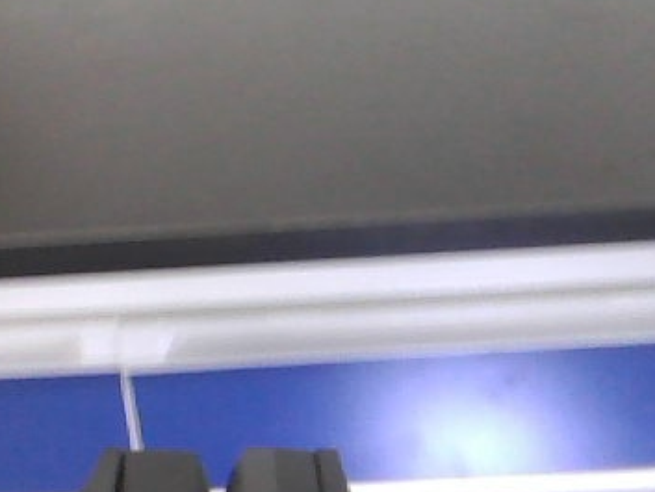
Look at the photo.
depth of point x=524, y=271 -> 43.8 cm
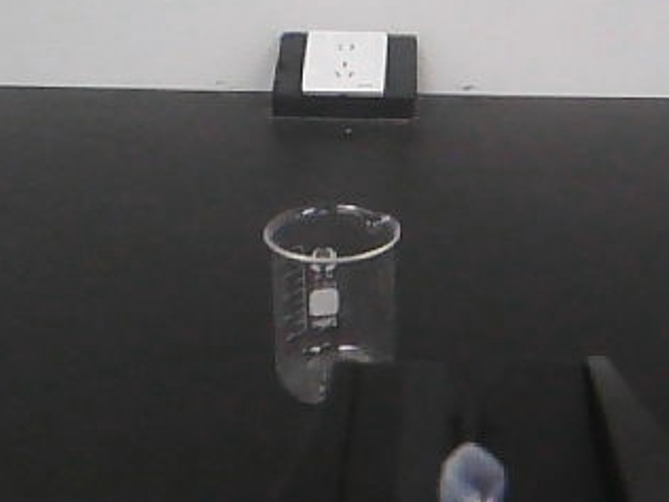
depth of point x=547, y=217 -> 80.8 cm
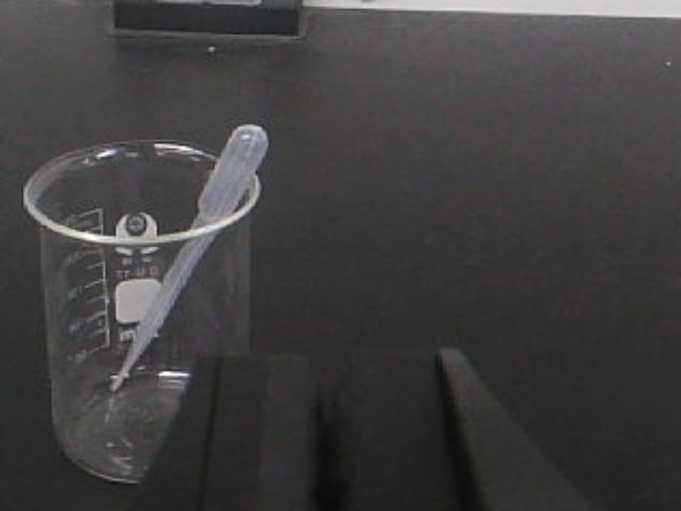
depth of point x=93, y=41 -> 77.3 cm
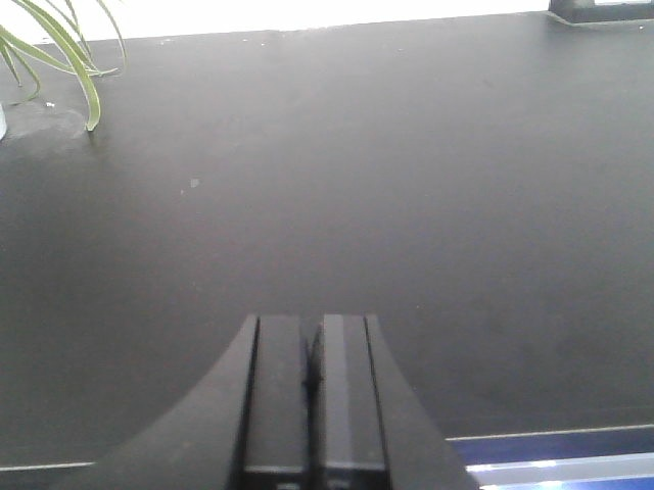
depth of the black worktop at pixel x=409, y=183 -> 42.6 cm
